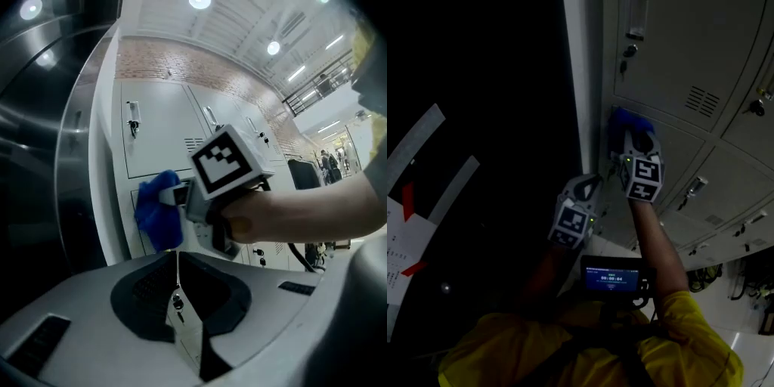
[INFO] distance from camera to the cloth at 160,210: 216 millimeters
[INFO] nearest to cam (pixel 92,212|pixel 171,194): pixel 92,212
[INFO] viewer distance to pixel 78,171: 103 millimeters
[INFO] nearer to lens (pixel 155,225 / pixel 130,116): pixel 155,225
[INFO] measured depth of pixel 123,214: 217 millimeters
